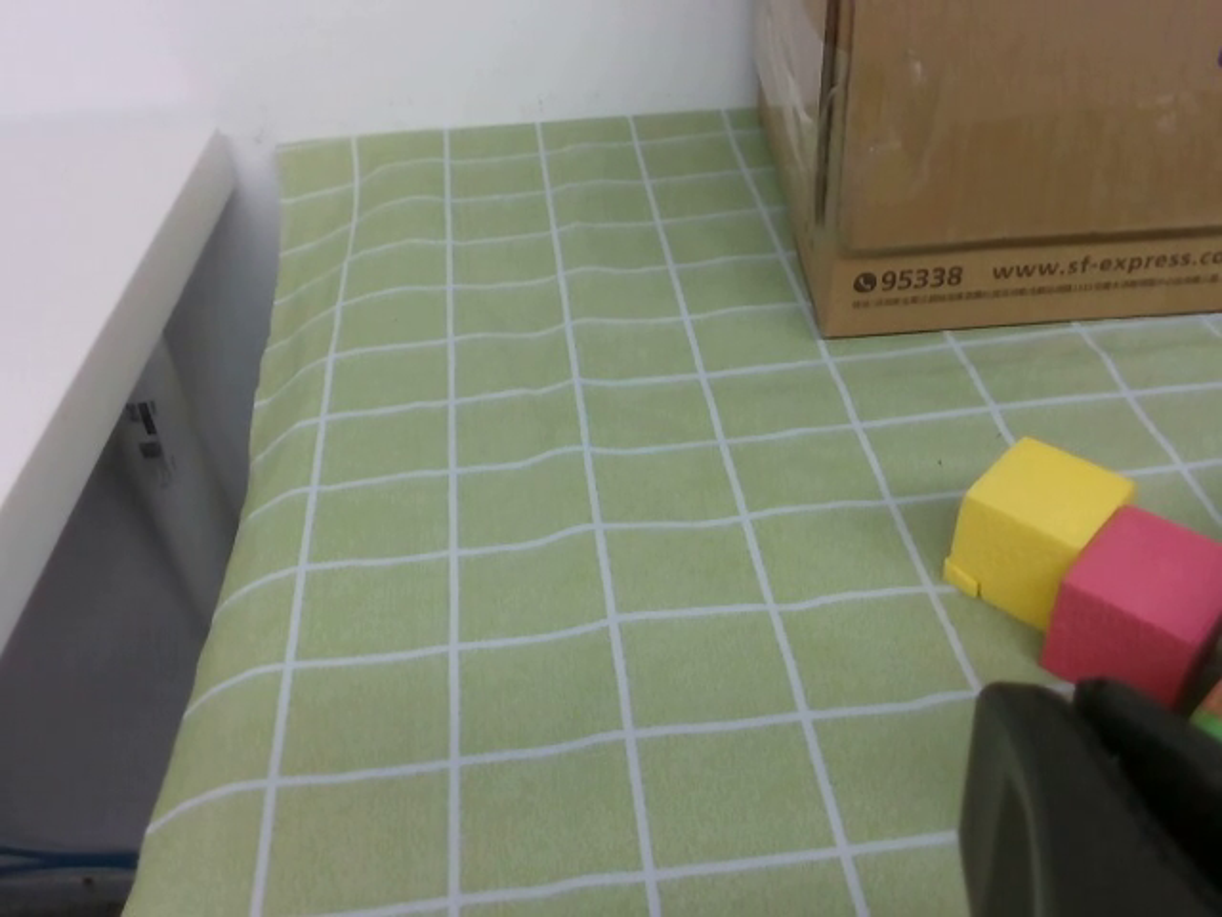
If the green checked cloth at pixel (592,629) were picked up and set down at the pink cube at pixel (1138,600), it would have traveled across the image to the right.
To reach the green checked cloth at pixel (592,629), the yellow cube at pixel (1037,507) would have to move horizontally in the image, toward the left.
